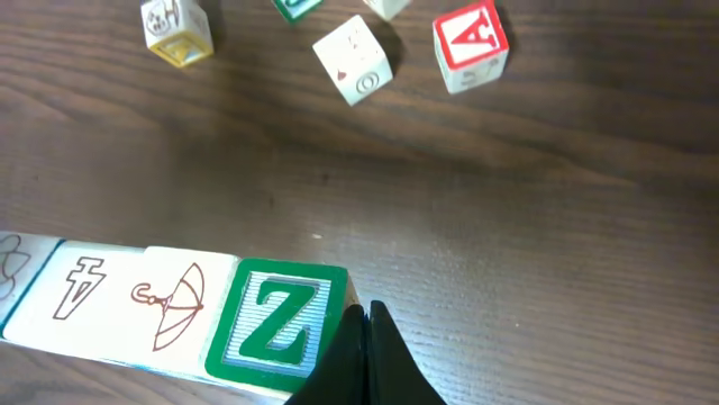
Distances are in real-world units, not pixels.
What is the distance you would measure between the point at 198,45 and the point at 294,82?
2.75 inches

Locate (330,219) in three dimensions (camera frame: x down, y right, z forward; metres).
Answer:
(0.011, -0.015, 0.214)

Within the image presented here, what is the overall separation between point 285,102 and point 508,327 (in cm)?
18.1

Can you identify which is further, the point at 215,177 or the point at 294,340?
the point at 215,177

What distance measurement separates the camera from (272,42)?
23.7 cm

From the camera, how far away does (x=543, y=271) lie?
0.601ft

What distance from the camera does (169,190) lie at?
245 millimetres

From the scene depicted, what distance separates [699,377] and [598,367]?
0.039 metres

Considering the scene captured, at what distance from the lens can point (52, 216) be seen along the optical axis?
269 mm

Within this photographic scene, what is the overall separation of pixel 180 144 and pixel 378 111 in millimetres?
137

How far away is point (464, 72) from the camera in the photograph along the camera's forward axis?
0.180 metres

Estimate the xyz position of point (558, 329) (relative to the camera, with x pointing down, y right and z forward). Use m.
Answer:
(0.063, 0.100, 0.179)

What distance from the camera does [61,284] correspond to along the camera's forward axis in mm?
99

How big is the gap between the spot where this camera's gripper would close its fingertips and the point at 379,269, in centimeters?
11.0

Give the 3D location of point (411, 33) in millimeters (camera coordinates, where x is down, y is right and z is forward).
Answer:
(-99, 33, 214)

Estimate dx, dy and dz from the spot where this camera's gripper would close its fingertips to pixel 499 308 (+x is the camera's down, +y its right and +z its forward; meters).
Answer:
(0.021, 0.074, 0.092)

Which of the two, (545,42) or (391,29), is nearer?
(545,42)

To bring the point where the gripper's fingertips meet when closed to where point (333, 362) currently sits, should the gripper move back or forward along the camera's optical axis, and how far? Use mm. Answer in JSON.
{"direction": "back", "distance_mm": 31}

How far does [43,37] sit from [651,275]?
1.457 feet

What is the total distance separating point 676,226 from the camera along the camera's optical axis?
6.74 inches

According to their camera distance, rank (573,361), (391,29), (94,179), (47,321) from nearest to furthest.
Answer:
1. (47,321)
2. (573,361)
3. (391,29)
4. (94,179)

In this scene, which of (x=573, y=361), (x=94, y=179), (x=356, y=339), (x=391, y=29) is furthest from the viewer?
(x=94, y=179)

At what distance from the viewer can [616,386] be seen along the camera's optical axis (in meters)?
0.170

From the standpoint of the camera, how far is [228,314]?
87mm

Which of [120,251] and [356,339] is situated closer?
[356,339]

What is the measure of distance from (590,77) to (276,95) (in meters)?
0.178

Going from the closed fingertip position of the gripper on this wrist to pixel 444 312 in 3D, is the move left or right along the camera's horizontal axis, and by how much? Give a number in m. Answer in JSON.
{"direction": "right", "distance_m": 0.047}
